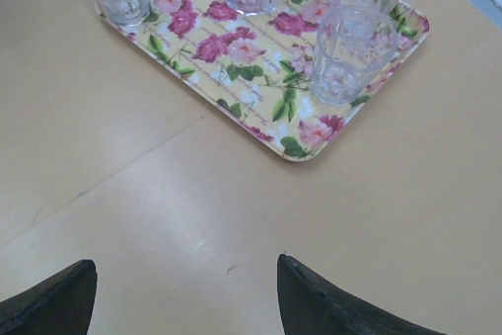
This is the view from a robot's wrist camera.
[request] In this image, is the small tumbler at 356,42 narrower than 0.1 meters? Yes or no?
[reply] Yes
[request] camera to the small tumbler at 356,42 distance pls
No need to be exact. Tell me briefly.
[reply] The small tumbler at 356,42 sits 0.38 meters from the camera.
